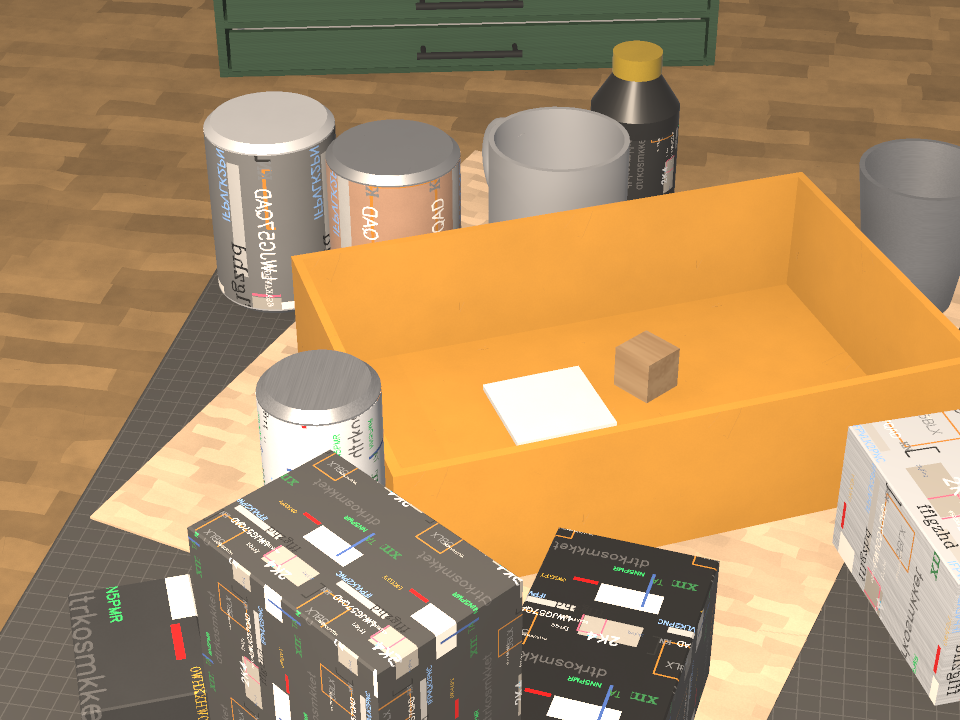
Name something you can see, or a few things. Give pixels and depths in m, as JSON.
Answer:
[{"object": "tile", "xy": [548, 405], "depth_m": 0.961}, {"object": "box", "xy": [139, 652], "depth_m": 0.760}]

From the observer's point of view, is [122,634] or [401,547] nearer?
[401,547]

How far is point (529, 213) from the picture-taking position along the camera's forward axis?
3.347 feet

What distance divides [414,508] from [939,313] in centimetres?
38.6

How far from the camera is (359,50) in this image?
2.740 m

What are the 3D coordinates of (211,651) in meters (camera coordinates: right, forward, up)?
(-0.097, 0.648, -0.105)

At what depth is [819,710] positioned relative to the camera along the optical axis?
785 millimetres

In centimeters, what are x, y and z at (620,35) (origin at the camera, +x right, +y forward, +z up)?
(21.5, 274.8, 49.6)

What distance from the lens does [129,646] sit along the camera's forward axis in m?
0.763

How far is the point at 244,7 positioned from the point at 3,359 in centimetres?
79.8

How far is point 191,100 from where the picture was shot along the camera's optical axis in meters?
2.701

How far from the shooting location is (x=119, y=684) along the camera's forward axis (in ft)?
2.442

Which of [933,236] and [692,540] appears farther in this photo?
[933,236]

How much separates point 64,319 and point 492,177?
1.279 meters

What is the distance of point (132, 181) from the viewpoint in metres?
2.493

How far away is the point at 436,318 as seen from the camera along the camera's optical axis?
3.283ft

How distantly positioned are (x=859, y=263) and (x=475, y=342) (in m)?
0.217

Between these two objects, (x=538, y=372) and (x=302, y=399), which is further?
(x=538, y=372)
